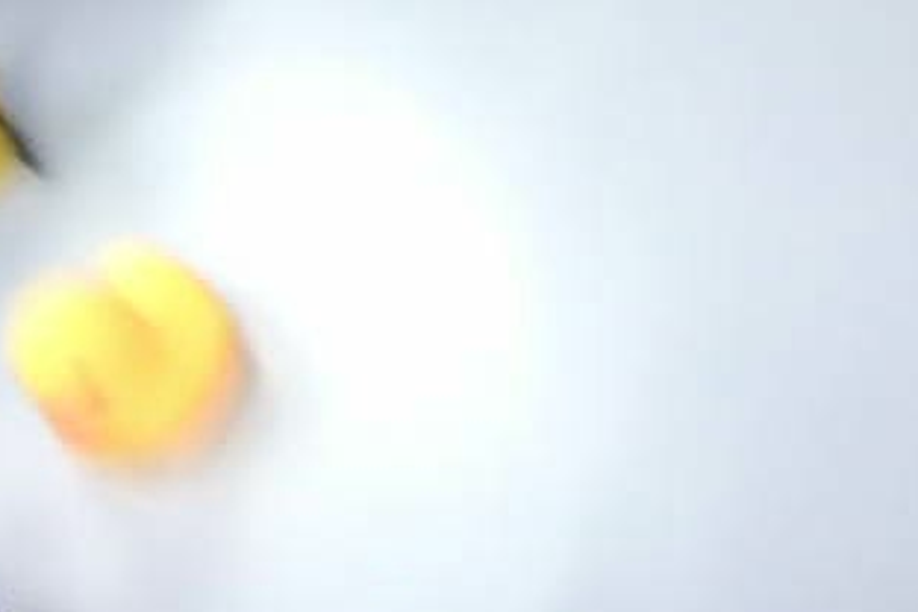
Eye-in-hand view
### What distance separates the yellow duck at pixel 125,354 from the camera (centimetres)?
28

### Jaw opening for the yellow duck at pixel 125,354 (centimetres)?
4

